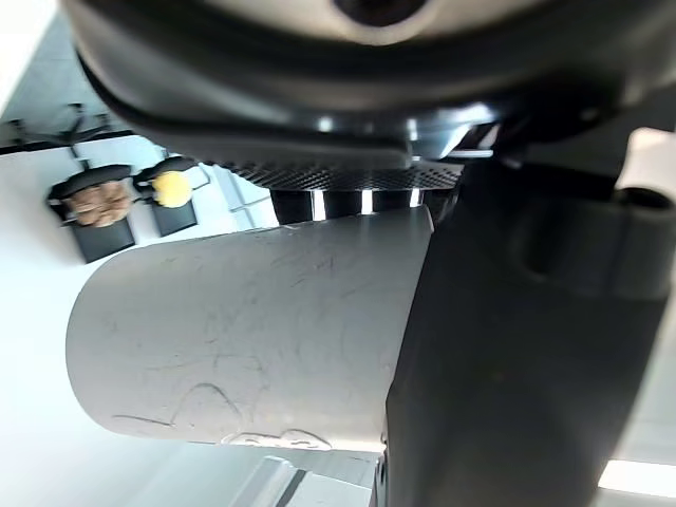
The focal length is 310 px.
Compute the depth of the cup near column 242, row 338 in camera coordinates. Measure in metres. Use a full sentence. The cup near column 242, row 338 sits 0.073 metres from the camera.
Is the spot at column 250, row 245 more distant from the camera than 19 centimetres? No
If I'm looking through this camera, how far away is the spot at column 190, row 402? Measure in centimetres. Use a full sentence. The distance from the camera to the spot at column 190, row 402 is 7.9 centimetres.
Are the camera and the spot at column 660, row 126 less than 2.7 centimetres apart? No
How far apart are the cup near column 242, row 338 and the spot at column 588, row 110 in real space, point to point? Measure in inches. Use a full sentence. The cup near column 242, row 338 and the spot at column 588, row 110 sit about 3.0 inches from each other.
